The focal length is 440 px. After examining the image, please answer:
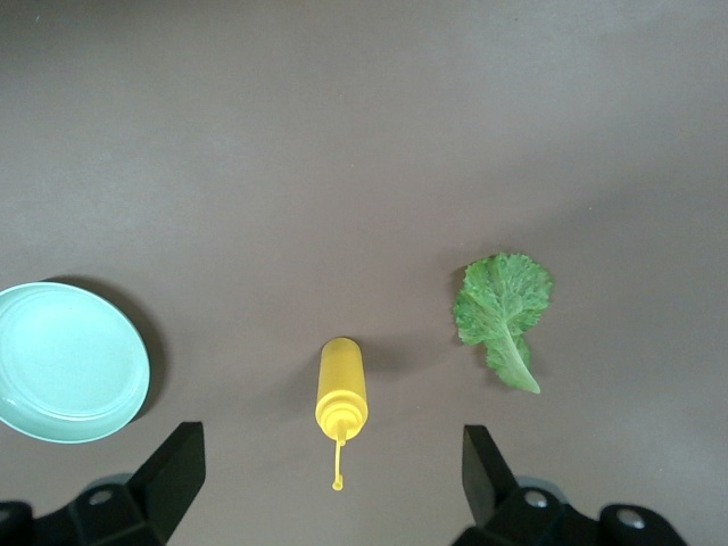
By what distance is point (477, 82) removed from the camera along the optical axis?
46.3 centimetres

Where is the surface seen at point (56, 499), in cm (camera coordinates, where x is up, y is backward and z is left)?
(-29.3, -56.7, 40.3)

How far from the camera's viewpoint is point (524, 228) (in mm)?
505

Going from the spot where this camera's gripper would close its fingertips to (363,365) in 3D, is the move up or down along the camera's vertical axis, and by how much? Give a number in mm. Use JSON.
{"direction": "down", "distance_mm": 51}

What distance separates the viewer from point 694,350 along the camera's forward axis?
55.3 centimetres

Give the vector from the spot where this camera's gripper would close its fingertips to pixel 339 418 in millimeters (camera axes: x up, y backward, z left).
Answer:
(-66, -222, 13)

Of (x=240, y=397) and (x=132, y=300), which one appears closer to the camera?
(x=132, y=300)

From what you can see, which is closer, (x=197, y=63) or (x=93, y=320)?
(x=197, y=63)

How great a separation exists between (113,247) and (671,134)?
2.085 feet

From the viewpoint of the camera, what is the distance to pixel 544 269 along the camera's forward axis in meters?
0.51

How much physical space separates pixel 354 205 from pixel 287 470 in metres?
0.35

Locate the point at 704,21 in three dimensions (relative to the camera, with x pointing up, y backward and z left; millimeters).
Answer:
(265, -458, -353)

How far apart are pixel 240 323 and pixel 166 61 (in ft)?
0.95

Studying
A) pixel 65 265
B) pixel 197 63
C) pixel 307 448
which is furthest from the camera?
pixel 307 448

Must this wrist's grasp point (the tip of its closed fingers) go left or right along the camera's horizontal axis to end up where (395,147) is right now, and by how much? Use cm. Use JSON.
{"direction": "right", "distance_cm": 4.2}

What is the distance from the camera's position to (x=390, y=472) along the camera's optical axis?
22.78 inches

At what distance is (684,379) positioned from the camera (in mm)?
563

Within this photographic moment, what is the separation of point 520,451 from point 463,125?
1.378 ft

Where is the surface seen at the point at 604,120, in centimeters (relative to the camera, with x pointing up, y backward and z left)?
(17.0, -47.8, -26.1)

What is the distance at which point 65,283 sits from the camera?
0.50m

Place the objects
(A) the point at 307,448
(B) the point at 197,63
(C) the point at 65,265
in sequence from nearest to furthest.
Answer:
(B) the point at 197,63 < (C) the point at 65,265 < (A) the point at 307,448

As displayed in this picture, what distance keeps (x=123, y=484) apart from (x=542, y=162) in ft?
1.60

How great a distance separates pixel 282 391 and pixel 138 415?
0.598 ft

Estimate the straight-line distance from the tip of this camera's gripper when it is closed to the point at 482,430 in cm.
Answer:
5.5

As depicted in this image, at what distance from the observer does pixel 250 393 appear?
1.774 feet

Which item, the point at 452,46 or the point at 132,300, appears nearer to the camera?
the point at 452,46

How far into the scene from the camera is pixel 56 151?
46.1 cm
